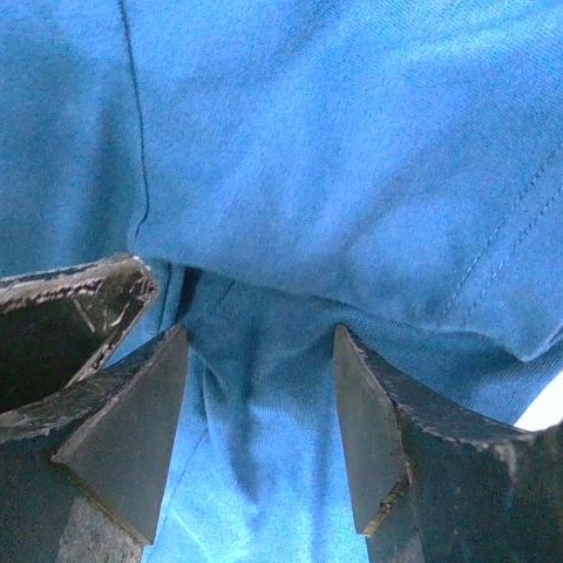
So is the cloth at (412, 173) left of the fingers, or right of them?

right

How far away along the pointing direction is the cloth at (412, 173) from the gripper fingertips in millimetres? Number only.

11

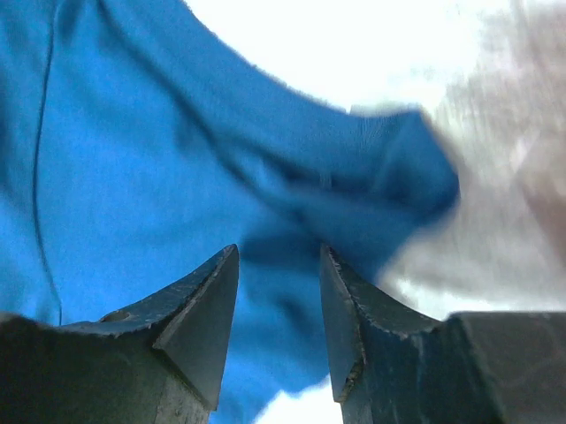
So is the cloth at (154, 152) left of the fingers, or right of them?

left

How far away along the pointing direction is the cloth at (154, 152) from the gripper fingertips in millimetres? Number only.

41

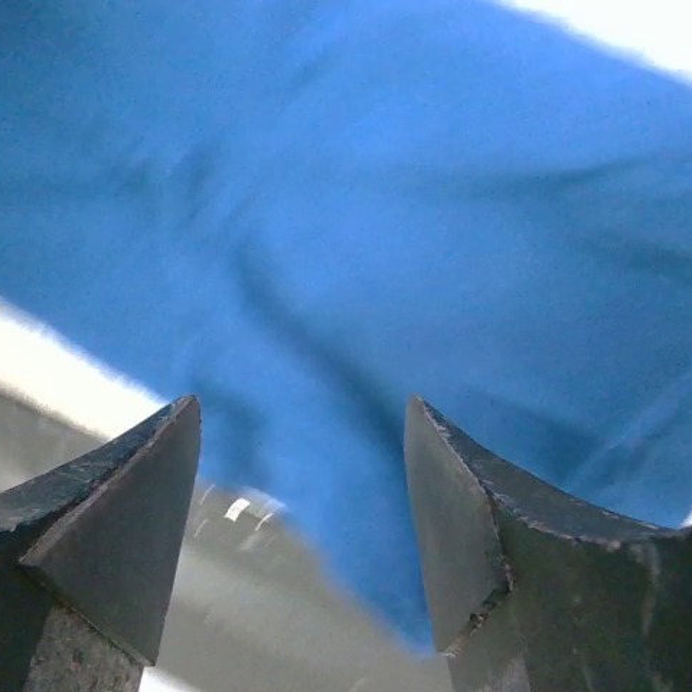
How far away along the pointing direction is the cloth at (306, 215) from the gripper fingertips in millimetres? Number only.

95

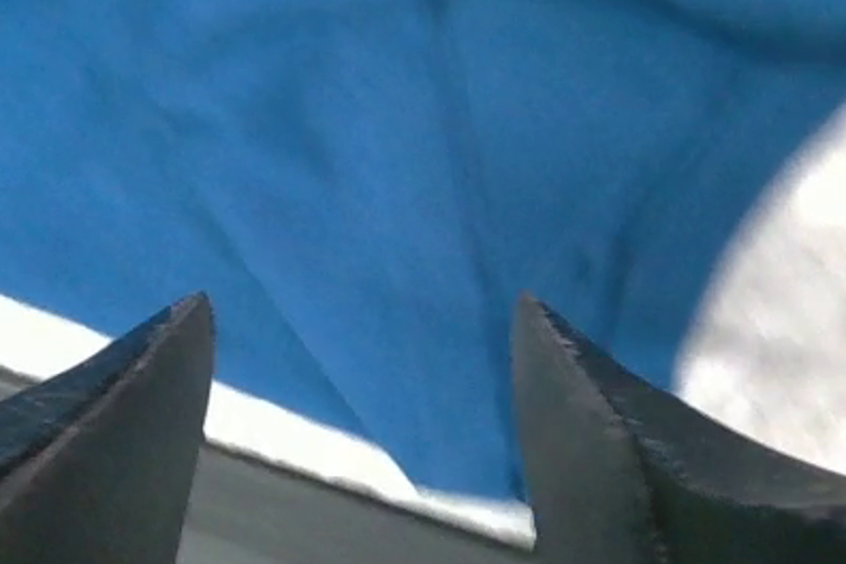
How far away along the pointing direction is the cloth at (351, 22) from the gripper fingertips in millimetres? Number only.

108

